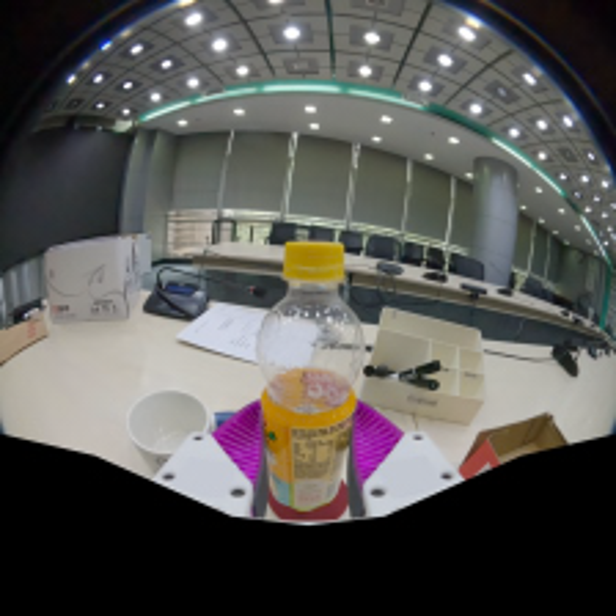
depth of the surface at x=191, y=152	165 inches.
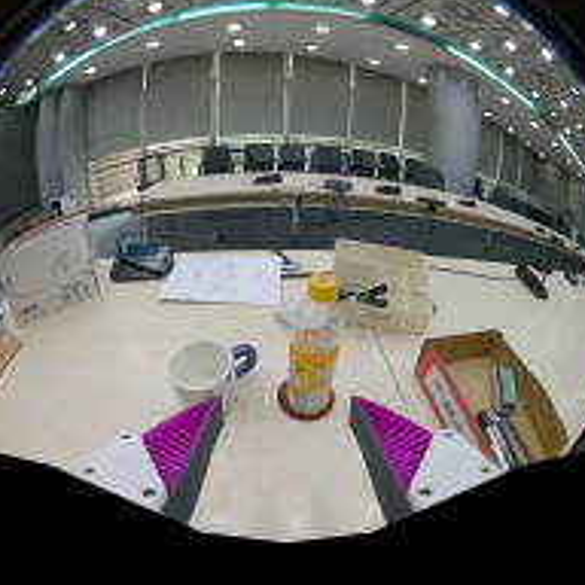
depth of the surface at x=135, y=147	154 inches.
